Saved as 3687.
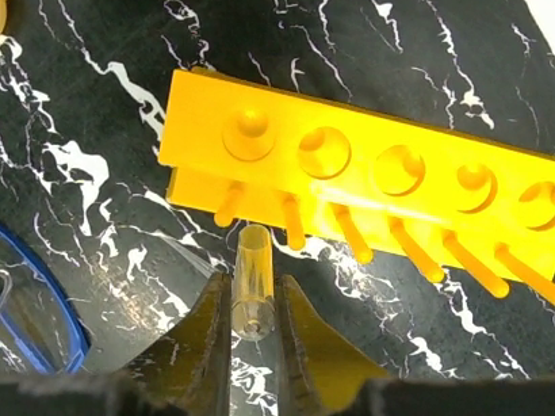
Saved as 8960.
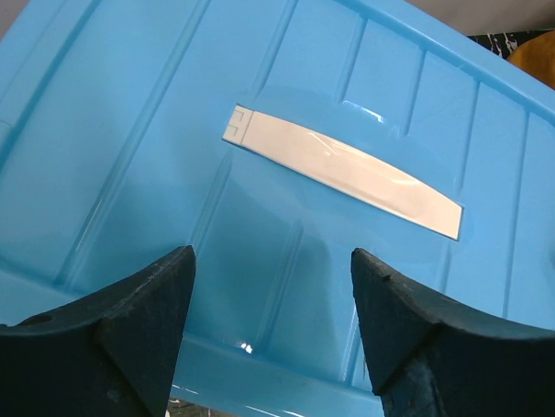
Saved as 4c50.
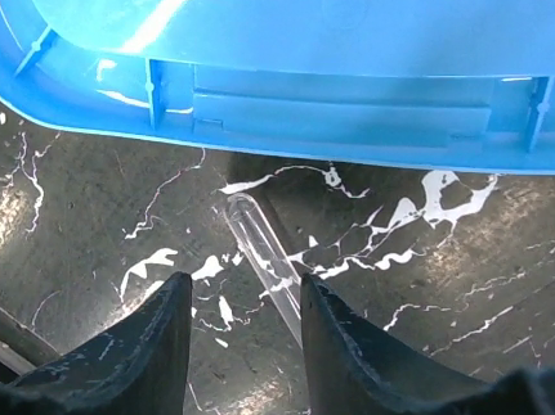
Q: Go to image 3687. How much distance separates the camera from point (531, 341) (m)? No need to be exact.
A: about 0.34 m
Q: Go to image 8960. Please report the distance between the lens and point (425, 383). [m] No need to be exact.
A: about 0.08 m
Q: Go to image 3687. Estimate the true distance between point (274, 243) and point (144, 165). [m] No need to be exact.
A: about 0.09 m
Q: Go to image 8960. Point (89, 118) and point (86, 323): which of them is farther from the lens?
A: point (89, 118)
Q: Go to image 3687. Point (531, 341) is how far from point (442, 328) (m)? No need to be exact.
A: about 0.06 m
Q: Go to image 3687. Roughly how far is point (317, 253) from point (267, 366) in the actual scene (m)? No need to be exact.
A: about 0.08 m
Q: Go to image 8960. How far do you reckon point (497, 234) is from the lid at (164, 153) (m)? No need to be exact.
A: about 0.19 m
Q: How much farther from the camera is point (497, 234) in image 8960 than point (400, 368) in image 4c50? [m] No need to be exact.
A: 0.12 m
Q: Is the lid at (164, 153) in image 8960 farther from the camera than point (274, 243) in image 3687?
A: nope
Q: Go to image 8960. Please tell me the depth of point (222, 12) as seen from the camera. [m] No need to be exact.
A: about 0.18 m
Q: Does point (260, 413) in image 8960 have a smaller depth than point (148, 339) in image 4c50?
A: nope
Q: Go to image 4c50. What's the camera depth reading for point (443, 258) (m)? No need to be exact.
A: about 0.18 m
